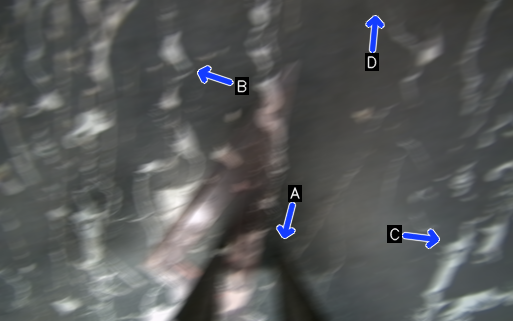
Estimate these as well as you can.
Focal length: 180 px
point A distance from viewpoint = 9.4 cm
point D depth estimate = 6.7 cm
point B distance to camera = 7.4 cm
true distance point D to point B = 6.9 cm
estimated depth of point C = 9.2 cm
